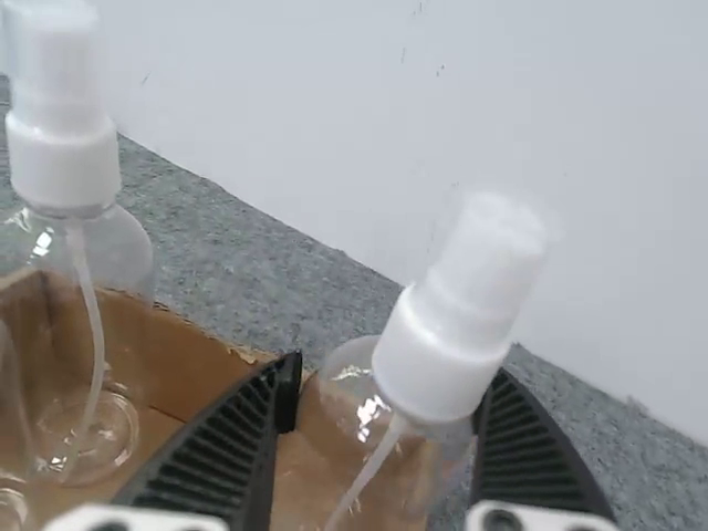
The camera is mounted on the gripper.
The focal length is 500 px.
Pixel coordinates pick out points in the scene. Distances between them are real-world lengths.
Euclidean distance pixel [602, 389] to pixel [561, 461] - 254 millimeters.
farthest of pixel [554, 503] and pixel [374, 289] - Pixel [374, 289].
which nearer pixel [288, 253] or pixel [561, 461] - Pixel [561, 461].
depth to pixel [449, 155] - 287 millimeters.
pixel [357, 254] camera range - 342 millimeters.
distance from camera to pixel [602, 389] - 308 millimeters.
